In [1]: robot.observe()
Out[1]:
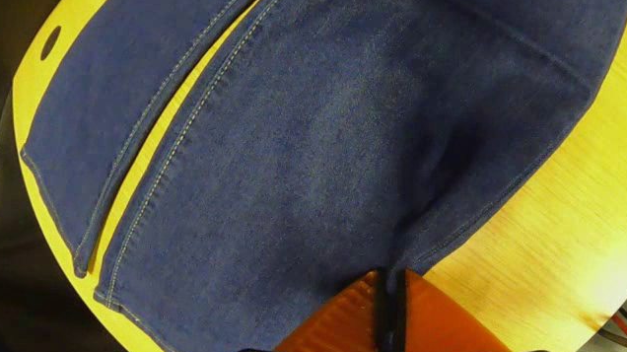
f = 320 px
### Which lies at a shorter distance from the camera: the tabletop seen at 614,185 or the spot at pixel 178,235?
the tabletop seen at 614,185

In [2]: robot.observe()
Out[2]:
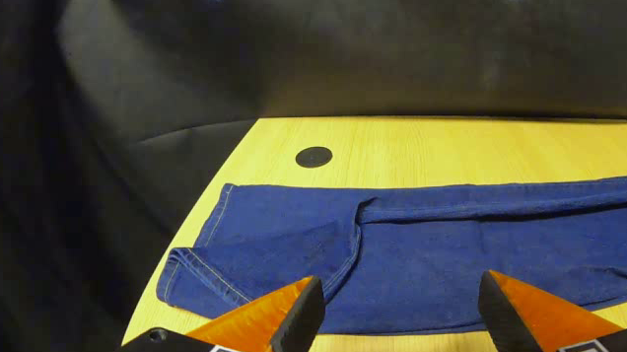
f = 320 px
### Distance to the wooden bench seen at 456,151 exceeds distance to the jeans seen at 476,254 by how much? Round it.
16 centimetres

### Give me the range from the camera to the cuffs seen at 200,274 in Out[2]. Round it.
28 centimetres

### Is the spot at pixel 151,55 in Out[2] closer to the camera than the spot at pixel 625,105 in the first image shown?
no

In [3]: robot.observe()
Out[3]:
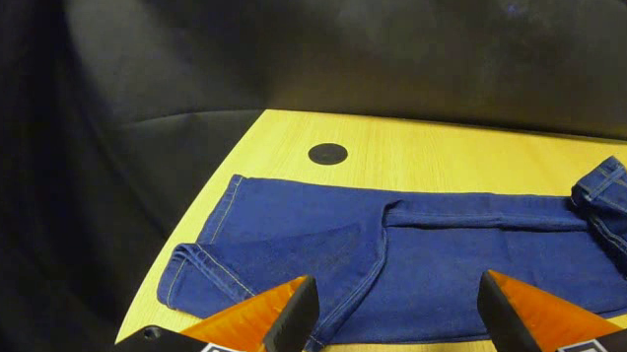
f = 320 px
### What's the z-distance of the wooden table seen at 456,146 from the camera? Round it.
44 centimetres

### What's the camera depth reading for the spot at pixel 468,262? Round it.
26 centimetres

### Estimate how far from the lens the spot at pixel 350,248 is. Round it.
28 centimetres

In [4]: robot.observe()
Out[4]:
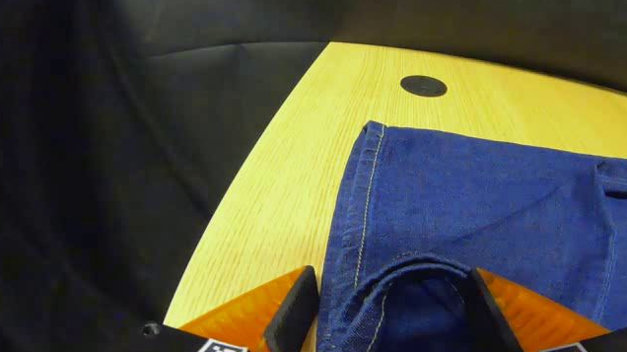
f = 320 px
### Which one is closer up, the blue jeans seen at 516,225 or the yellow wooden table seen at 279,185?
the blue jeans

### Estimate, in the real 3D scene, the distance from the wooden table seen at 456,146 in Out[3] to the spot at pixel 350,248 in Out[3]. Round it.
28 centimetres

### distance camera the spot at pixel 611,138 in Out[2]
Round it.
38 centimetres

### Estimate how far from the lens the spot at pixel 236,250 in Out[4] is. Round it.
18 centimetres

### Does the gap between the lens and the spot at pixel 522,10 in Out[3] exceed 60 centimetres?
no

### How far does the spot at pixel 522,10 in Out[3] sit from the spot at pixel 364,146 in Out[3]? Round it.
34 centimetres

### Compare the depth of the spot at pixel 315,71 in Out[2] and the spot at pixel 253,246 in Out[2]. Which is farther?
the spot at pixel 315,71 in Out[2]

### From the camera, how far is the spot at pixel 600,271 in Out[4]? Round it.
12 centimetres

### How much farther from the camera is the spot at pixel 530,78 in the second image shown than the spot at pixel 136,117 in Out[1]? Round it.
23 centimetres

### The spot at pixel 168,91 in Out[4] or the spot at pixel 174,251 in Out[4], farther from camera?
the spot at pixel 174,251 in Out[4]

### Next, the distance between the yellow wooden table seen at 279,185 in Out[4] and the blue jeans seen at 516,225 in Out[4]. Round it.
16 centimetres

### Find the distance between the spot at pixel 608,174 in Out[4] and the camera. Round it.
18 centimetres

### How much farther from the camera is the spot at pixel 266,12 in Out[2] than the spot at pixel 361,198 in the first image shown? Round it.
30 centimetres

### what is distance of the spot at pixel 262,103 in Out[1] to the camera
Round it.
14 centimetres

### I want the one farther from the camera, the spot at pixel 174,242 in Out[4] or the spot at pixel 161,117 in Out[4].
the spot at pixel 174,242 in Out[4]

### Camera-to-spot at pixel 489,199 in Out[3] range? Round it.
32 centimetres

